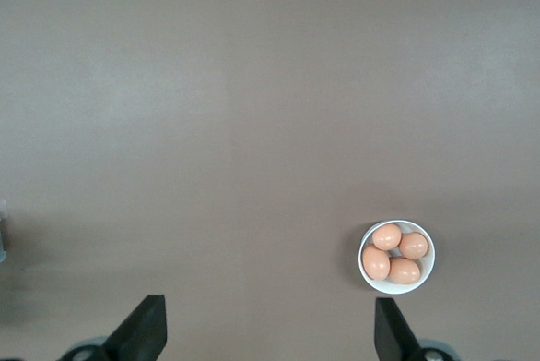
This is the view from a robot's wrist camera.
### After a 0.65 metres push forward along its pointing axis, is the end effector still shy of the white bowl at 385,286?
No

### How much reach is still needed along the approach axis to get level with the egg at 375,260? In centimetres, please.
Around 37.0 centimetres forward.

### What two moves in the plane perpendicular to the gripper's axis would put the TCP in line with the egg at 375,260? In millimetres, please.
The in-plane displacement from the gripper axis to the egg at 375,260 amounts to 134 millimetres right and 115 millimetres down.

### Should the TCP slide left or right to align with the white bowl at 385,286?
That's right.

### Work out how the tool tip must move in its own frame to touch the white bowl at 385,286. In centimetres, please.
Move 15.2 centimetres right, 15.9 centimetres down and 37.4 centimetres forward.

